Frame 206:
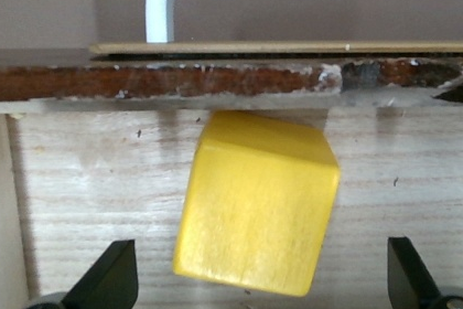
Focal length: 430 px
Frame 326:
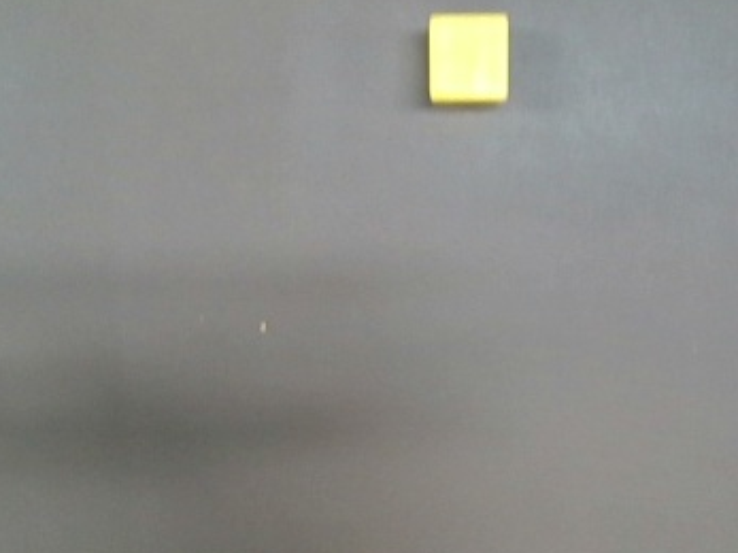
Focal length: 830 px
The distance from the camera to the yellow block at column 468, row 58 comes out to fifty-one centimetres.
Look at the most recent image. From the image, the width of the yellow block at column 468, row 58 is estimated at five centimetres.
